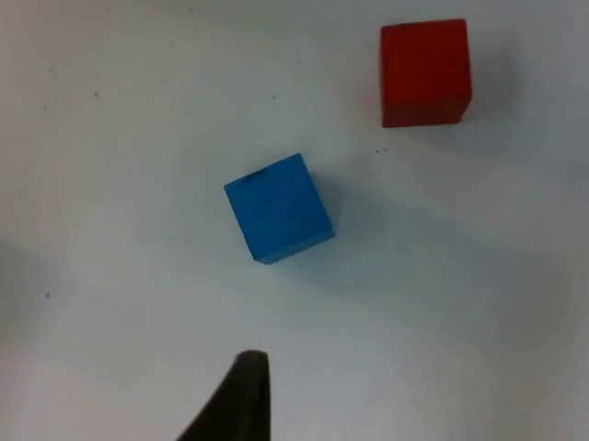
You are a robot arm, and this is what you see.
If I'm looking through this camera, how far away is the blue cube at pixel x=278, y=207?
Approximately 13.1 in.

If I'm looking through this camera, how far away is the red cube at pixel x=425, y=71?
Approximately 13.0 in.

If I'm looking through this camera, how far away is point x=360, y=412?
Approximately 14.0 in.

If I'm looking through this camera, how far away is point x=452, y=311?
Approximately 14.1 in.

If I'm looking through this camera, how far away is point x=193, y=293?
Approximately 14.9 in.

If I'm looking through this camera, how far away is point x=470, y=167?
Approximately 14.5 in.

